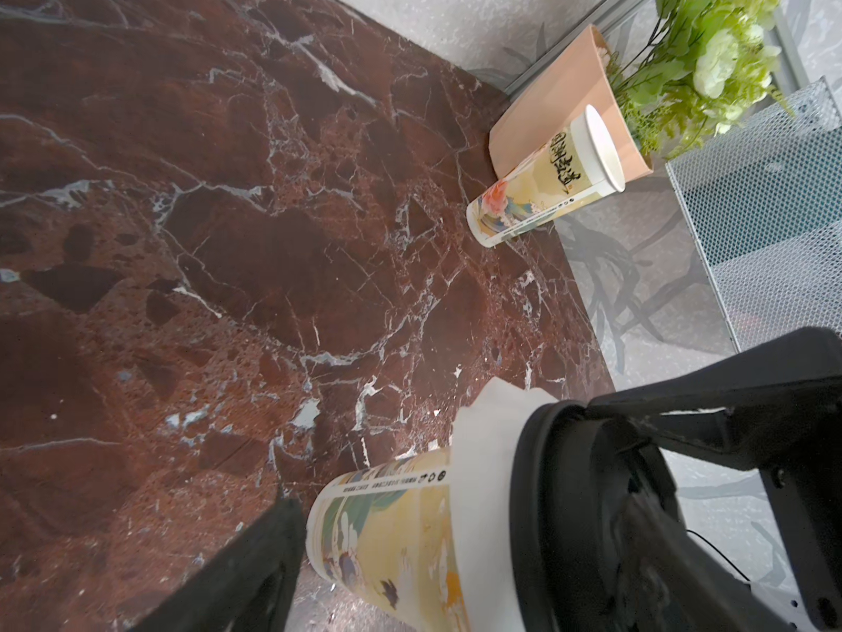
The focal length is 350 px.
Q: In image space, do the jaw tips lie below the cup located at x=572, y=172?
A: Yes.
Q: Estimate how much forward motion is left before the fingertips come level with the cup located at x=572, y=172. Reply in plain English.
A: 0.321 meters in the pointing direction.
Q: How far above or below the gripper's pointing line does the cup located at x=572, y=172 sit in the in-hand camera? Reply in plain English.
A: Nudge it 0.046 meters up.
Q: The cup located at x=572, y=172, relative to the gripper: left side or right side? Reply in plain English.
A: Right, judging by the image.
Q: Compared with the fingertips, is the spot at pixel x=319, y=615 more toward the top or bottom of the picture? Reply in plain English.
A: The spot at pixel x=319, y=615 is nearer the bottom of the picture than the fingertips.
